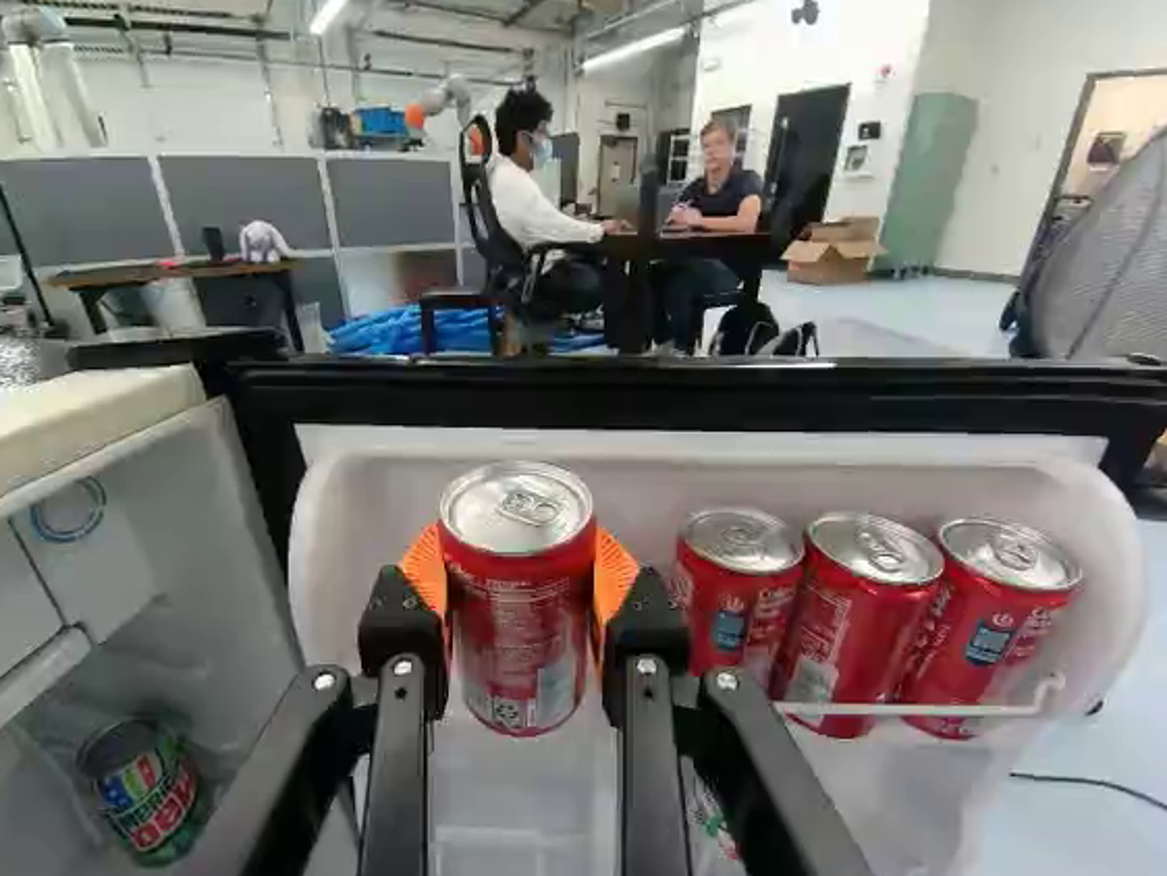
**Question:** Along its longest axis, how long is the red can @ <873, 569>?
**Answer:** 9.1 cm

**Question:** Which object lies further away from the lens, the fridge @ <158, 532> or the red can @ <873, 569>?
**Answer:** The fridge

